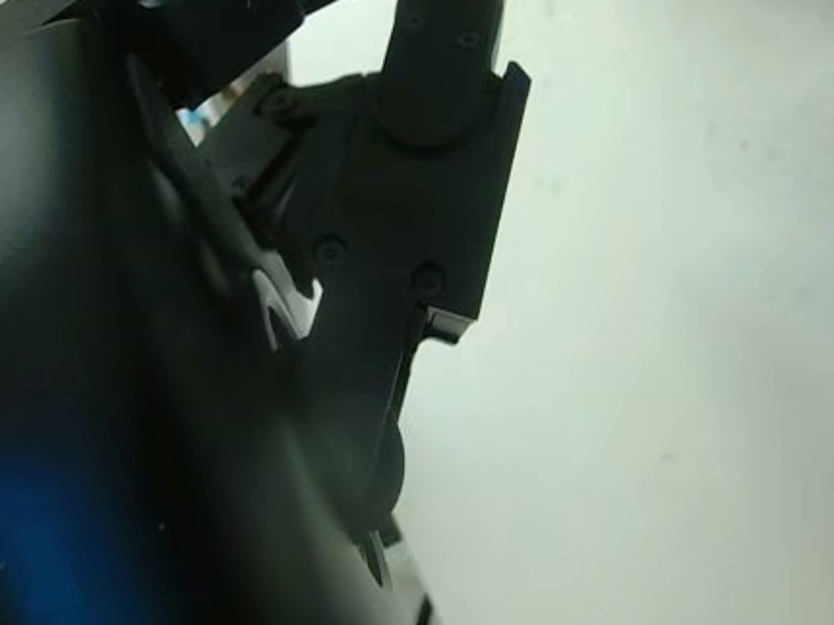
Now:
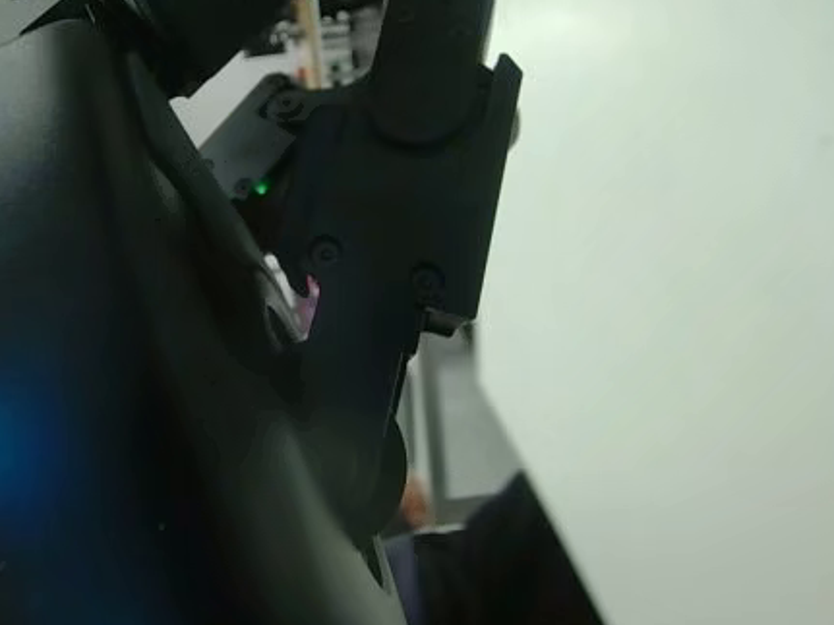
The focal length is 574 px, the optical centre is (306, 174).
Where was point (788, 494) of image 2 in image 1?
[529, 564]
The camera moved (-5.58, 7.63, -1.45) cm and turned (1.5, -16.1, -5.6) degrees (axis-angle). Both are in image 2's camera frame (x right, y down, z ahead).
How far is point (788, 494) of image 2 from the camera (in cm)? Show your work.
Same point in image 1: (529, 564)
Lens distortion: too large to triangulate
Depth: about 27.3 cm
